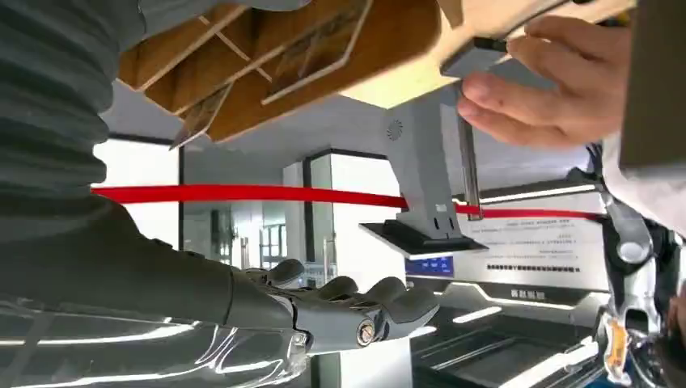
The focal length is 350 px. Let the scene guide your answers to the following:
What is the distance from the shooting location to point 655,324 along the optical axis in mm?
1394

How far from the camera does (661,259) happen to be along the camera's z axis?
1.541 m

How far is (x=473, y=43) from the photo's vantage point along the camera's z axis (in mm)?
405
